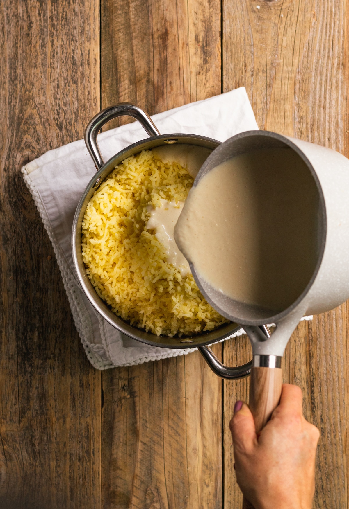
> Check: the metal pot handle at (110, 116) nearer than 0.8 meters to camera? Return a boolean.
true
> Let me check the distance from the folded cloth napkin at (69, 187) to the cream sauce at (254, 227).
0.252 meters
> Taking the cream sauce at (254, 227) as the reference, how far behind it is the surface at (67, 289) in depth?
0.152 meters
> How far away does the surface at (337, 100) sit from the point where this was shot?
0.697 meters
> Compared with the folded cloth napkin at (69, 187), is the surface at (268, 418) farther from the camera? Return a boolean.
false
> Which lies at the greater depth: the stainless steel pot at (77, 235) or the surface at (184, 14)?
the surface at (184, 14)
